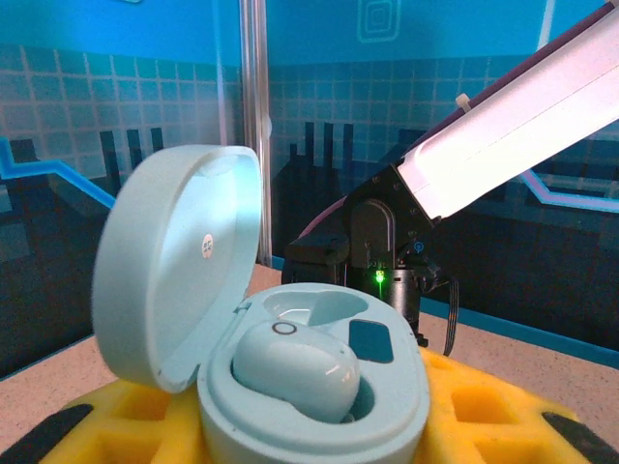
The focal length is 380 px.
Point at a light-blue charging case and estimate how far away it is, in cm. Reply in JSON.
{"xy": [172, 313], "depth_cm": 6.6}
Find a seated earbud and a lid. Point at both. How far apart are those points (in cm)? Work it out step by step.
Seated earbud: pixel (297, 364), depth ≈ 5.4 cm
Lid: pixel (175, 261), depth ≈ 6.6 cm
Difference across the image ≈ 2.6 cm
Depth difference = 6.6 − 5.4 = 1.2 cm
Straight-line distance = √(difference across the image² + depth difference²) = √(2.6² + 1.2²) = 2.9 cm
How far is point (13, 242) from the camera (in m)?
0.482
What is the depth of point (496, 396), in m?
0.064
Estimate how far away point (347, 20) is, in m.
0.639
